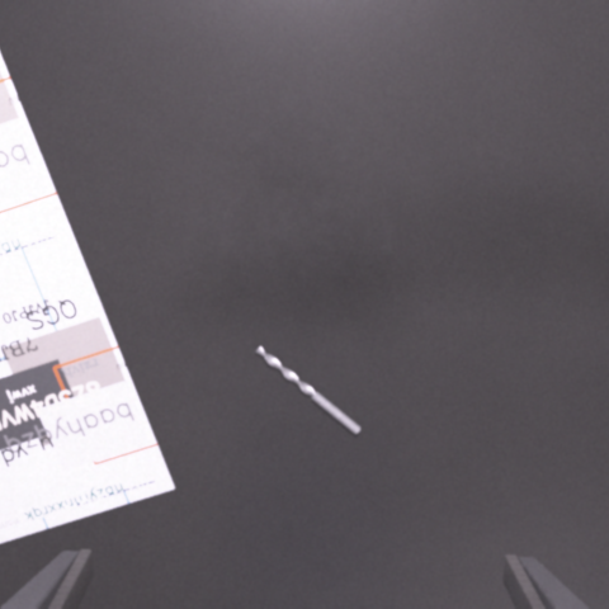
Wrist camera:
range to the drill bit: 10 in.
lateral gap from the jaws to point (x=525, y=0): Right: 3 in.
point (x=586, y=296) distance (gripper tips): 6 in.
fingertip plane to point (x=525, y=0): 4 in.
